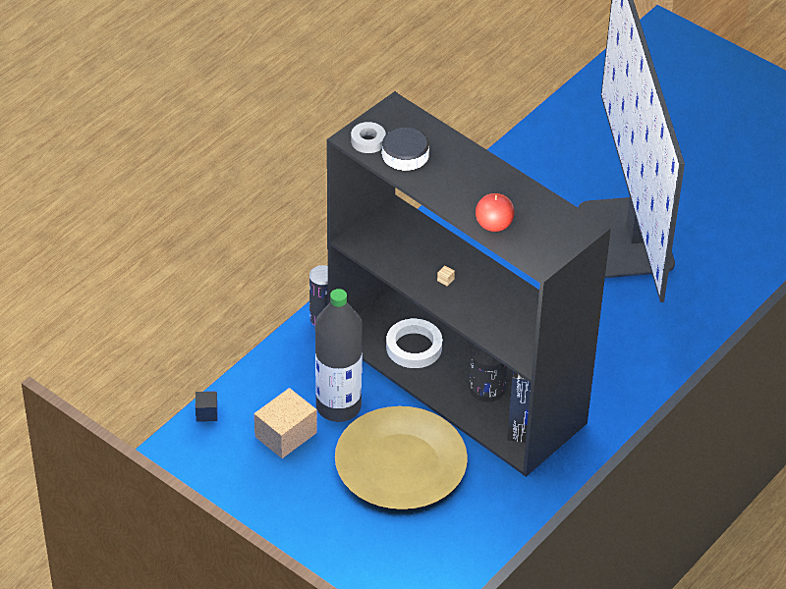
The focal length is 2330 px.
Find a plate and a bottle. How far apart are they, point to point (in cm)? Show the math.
Plate: at (401, 457), depth ≈ 441.1 cm
Bottle: at (486, 376), depth ≈ 445.0 cm
Gap across the image ≈ 22.4 cm
Depth gap = 445.0 − 441.1 = 3.9 cm
Distance = √(gap across the image² + depth gap²) = √(22.4² + 3.9²) = 22.7 cm
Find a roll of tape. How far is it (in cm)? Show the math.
Pixel: (414, 357)
Edges: (386, 343), (441, 343)
Apparent size = 441 − 386 = 55 px
Real size ≈ 10.8 cm
Distance from the camera = focal length × real size / apparent size = 2330 × 10.8 / 55 = 457.5 cm
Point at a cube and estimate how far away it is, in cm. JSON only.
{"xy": [206, 405], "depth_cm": 444.4}
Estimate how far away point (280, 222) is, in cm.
569.2
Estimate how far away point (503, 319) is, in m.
4.296
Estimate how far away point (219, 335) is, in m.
5.434
